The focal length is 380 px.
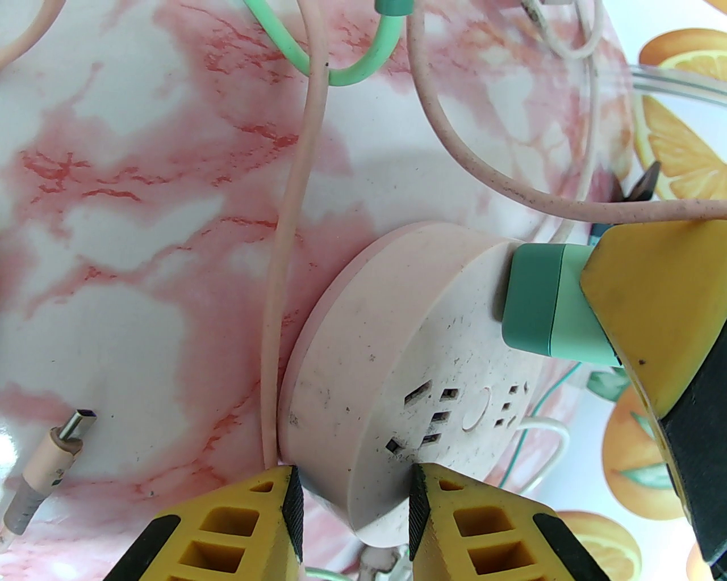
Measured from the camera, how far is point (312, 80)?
69mm

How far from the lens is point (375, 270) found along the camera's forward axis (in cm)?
8.5

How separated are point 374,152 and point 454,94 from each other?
0.133ft

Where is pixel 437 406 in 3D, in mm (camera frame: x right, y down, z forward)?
(20, 27, 86)

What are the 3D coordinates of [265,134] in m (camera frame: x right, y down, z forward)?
(-0.017, -0.032, 0.071)

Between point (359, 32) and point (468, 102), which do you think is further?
point (468, 102)

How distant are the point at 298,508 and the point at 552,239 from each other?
0.587 ft

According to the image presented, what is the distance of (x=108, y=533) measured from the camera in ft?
0.211

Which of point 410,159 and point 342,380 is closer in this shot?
point 342,380

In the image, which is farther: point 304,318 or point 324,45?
point 304,318

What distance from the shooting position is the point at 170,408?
7.2cm

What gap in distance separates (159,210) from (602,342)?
9.3cm

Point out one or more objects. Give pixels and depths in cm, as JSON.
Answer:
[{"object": "pink marble table", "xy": [113, 227], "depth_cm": 5.6}, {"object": "round pale pink socket", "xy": [398, 340], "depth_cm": 7.2}, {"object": "green plug", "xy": [544, 301], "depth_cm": 7.8}]

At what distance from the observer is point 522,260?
0.084m

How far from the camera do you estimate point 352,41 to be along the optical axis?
0.076 metres

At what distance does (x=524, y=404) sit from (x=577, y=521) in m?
0.558

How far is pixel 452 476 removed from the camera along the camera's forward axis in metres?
0.079

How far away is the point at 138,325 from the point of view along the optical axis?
0.064m
